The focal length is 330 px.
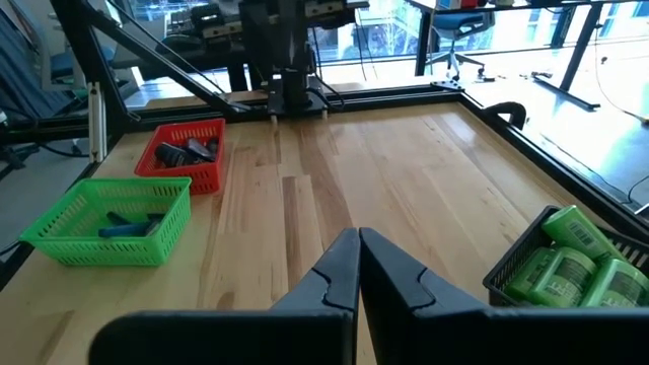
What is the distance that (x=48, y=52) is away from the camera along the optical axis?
2068mm

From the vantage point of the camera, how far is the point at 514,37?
355.6cm

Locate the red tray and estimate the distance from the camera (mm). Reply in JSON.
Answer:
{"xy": [211, 177], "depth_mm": 470}

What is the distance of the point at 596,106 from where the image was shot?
268.7 centimetres

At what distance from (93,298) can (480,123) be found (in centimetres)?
67.6

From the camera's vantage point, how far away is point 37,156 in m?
2.30

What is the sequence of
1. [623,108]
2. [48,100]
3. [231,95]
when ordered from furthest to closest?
[623,108] > [48,100] > [231,95]

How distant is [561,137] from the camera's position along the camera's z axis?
232.8 cm

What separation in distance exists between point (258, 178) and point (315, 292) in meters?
0.47

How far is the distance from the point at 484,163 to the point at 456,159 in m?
0.04

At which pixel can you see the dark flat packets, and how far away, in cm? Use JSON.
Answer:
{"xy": [191, 148], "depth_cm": 49.2}

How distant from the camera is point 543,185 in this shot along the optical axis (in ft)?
1.59

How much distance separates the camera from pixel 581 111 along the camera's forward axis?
8.725 feet

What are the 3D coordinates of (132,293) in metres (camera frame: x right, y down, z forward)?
(-0.215, 0.121, 0.350)

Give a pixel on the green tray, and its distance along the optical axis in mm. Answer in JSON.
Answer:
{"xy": [101, 246], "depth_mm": 349}

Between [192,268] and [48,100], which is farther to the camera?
[48,100]

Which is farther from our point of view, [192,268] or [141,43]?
[141,43]

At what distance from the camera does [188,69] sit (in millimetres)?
753

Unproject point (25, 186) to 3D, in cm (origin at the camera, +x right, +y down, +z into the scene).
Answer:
(-189.5, 2.7, 200.6)

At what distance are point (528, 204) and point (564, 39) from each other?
4.12m
